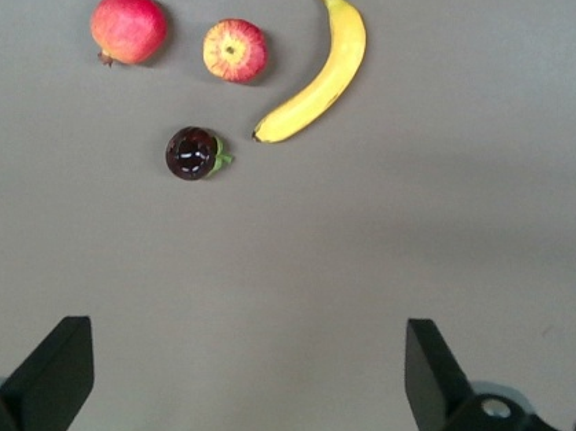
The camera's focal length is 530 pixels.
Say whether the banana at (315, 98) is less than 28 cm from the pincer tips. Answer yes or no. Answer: no
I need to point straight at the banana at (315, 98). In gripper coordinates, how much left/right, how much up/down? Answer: 4.6 cm right, 7.7 cm up
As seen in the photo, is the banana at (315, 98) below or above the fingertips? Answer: above
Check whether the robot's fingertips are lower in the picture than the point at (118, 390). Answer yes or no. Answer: no
